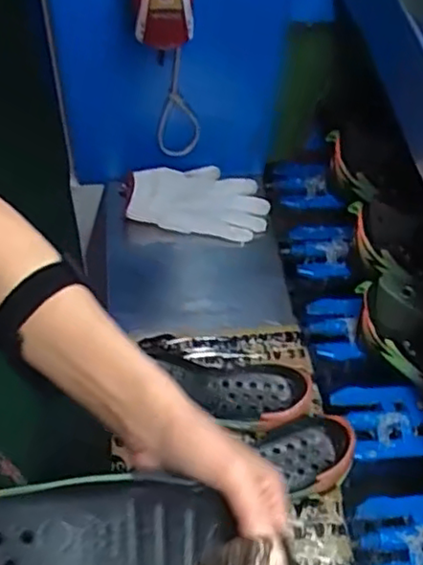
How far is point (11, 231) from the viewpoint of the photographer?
44.5cm

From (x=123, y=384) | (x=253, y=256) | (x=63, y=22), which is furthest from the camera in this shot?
(x=253, y=256)

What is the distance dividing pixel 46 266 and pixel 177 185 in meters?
0.506

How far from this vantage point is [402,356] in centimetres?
77.1

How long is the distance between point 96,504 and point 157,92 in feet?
2.023

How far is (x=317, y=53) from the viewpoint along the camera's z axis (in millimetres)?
872

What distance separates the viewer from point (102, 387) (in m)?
0.412

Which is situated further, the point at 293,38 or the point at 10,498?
the point at 293,38

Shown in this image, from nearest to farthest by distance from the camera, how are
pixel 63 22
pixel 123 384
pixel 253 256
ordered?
pixel 123 384 → pixel 63 22 → pixel 253 256

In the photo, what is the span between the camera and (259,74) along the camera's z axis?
921 mm

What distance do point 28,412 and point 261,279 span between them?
39.6cm

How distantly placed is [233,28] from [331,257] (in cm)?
33.8

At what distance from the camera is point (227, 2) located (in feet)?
2.777

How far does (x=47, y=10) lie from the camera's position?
0.822 meters

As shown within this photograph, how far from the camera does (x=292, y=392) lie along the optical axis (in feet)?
2.389

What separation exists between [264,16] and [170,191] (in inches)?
10.09

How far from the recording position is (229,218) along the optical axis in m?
0.924

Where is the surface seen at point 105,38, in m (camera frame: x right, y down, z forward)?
(-0.129, -0.297, 0.814)

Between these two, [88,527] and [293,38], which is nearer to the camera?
[88,527]

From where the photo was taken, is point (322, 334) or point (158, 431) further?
point (322, 334)

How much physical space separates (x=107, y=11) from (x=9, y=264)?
46.4 centimetres

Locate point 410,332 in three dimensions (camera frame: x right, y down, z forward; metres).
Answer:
(0.230, 0.059, 0.748)

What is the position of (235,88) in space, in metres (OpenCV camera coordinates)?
(0.035, -0.272, 0.934)
